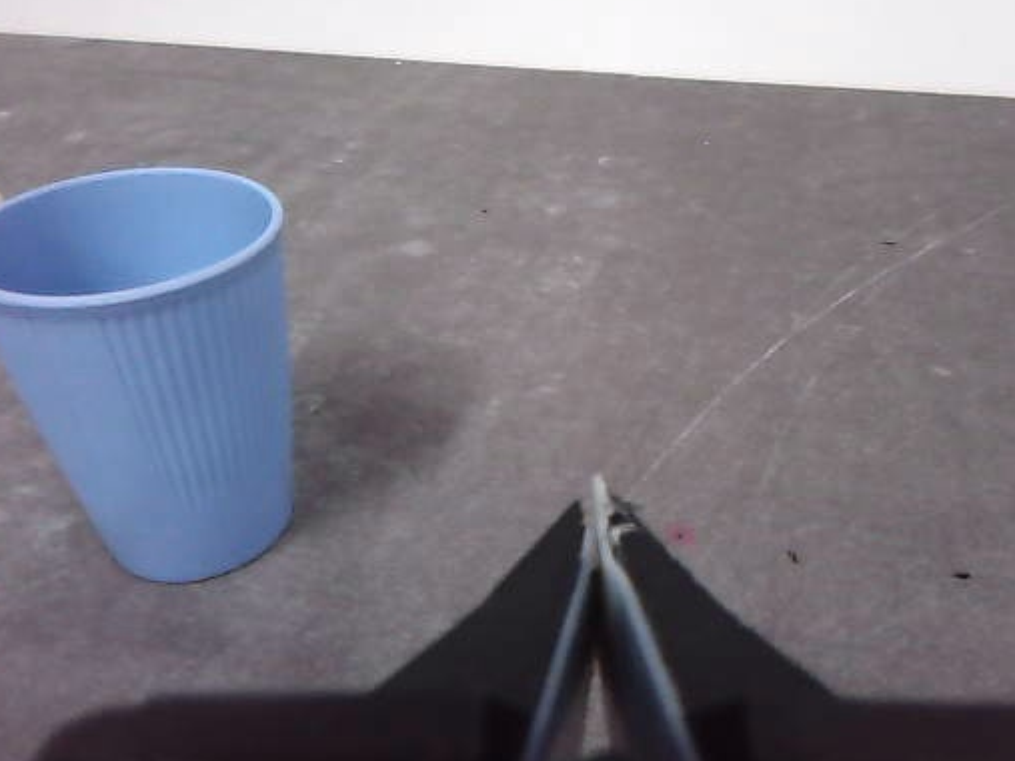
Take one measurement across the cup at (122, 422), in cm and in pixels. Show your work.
True size ≈ 12.0 cm
Endpoints: (109, 172), (131, 572)
Size in the image = √((131 - 109)² + (572 - 172)²) = 401 px
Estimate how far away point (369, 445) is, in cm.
33.5
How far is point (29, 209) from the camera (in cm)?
25.3
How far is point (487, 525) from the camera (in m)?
0.302
